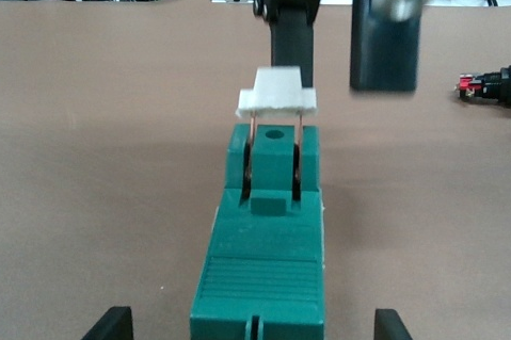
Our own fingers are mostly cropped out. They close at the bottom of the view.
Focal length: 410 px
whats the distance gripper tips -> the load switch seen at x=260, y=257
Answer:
1.5 inches in a straight line.
